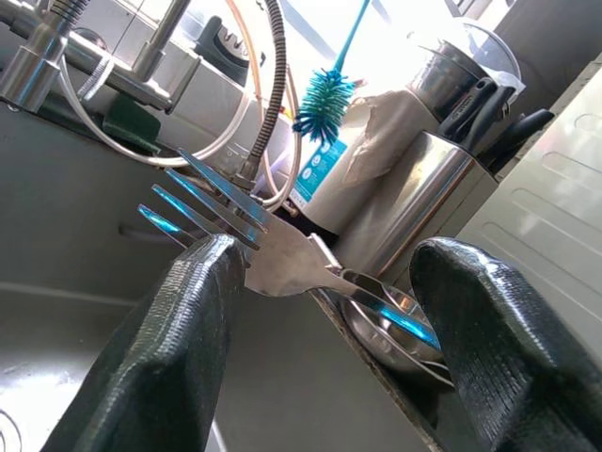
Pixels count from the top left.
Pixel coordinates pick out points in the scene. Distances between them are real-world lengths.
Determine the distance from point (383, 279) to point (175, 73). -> 0.381 metres
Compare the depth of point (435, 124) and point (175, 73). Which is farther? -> Point (435, 124)
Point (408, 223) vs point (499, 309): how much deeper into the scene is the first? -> 0.439 metres
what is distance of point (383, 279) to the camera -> 0.520 metres
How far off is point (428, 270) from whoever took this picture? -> 0.094 metres
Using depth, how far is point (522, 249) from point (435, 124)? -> 0.296 metres
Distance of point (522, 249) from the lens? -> 0.666 metres
